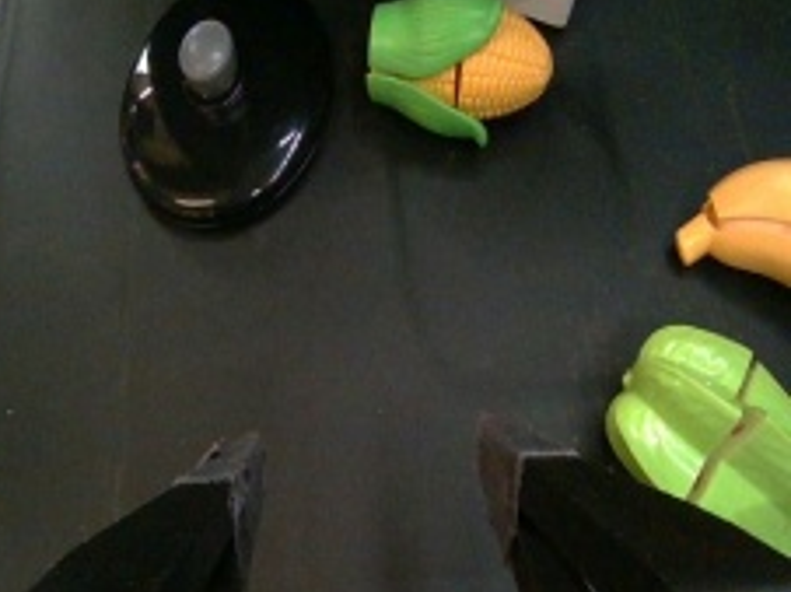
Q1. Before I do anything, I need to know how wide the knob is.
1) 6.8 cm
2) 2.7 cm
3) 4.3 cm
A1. 2)

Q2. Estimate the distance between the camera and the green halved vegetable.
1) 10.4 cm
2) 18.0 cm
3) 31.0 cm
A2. 2)

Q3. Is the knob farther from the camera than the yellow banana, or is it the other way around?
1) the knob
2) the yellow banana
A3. 1)

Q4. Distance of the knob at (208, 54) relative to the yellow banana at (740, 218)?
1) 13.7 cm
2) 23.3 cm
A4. 2)

